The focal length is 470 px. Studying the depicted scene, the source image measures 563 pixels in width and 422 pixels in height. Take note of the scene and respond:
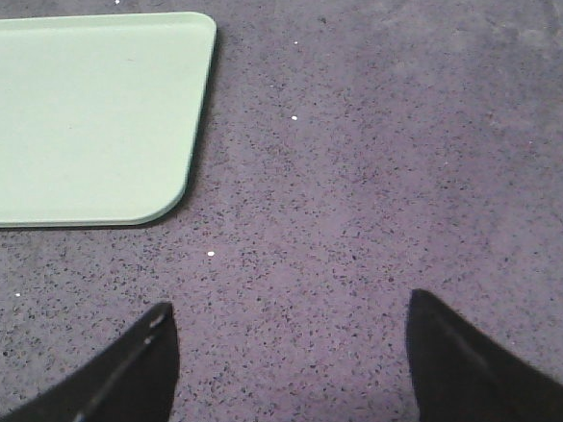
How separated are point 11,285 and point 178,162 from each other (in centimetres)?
13.8

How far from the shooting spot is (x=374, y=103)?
0.400 metres

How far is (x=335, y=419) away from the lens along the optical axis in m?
0.248

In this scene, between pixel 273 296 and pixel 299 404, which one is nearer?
pixel 299 404

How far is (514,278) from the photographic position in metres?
0.290

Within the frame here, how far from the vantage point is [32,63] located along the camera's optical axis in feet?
1.498

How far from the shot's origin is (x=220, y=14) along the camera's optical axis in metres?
0.506

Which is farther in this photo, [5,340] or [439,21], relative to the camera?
[439,21]

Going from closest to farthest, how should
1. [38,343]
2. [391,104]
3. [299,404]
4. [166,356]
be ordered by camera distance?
[166,356] → [299,404] → [38,343] → [391,104]

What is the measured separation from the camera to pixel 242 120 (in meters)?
0.397

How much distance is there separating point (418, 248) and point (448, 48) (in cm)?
23.1

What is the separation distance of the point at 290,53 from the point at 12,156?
0.843 ft

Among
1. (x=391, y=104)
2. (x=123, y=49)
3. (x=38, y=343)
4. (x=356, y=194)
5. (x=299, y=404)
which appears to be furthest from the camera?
(x=123, y=49)

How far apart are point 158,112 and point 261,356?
0.765 feet

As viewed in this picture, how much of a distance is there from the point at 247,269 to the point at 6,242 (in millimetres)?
171

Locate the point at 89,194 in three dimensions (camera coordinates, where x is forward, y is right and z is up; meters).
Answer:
(0.351, -0.141, 0.012)

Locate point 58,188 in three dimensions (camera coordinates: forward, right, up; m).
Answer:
(0.357, -0.166, 0.017)

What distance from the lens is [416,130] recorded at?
37.6 cm

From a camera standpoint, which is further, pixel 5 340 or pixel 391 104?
pixel 391 104

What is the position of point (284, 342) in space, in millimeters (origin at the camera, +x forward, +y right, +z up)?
(275, 2, -76)

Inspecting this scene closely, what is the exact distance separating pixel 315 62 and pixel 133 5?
0.761 ft

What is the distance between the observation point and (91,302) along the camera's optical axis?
300mm

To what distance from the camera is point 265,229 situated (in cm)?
32.5
